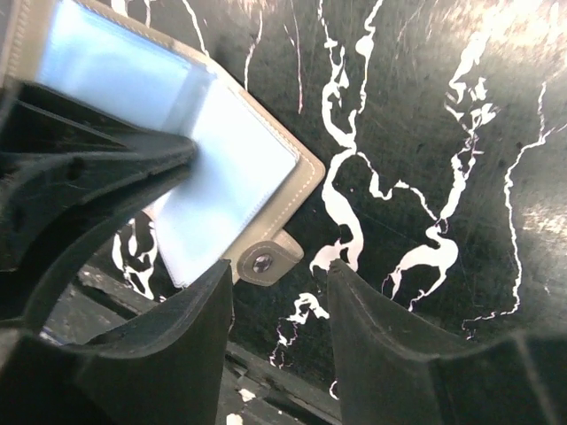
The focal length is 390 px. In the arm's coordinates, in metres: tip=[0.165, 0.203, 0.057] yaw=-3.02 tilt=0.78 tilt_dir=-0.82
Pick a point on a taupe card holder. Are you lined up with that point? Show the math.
Taupe card holder: at (81, 49)
Where the gripper would land if it went straight down: (325, 234)
Error right in the image ~ -0.093 m
Error up in the image ~ 0.084 m
Image right, in the arm's axes = (cos(yaw), sin(yaw)) = (cos(-3.02), sin(-3.02)) = (-0.993, -0.121)
Image up, in the arm's axes = (-sin(yaw), cos(yaw)) = (0.121, -0.993)
Move = error right * image right + error up * image up = -0.093 * (-0.993, -0.121) + 0.084 * (0.121, -0.993) = (0.103, -0.072) m
New position = tip + move = (0.165, 0.203) + (0.103, -0.072) = (0.268, 0.131) m
Length of the move = sqrt(0.103**2 + (-0.072)**2) = 0.126 m
Lined up (within 0.02 m)? 0.126 >= 0.02, so no
